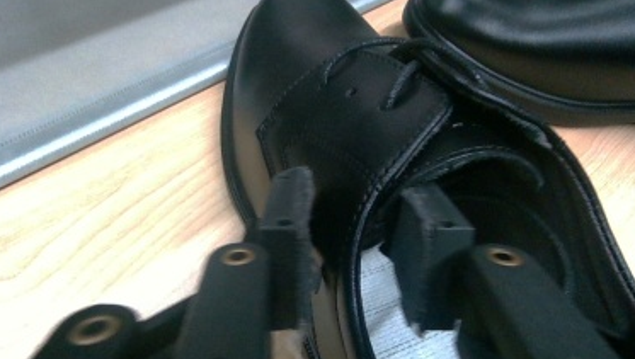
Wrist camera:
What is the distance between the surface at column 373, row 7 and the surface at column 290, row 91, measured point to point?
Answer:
18.6cm.
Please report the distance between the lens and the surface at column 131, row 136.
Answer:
21.0cm.
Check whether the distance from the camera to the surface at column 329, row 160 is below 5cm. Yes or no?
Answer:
No.
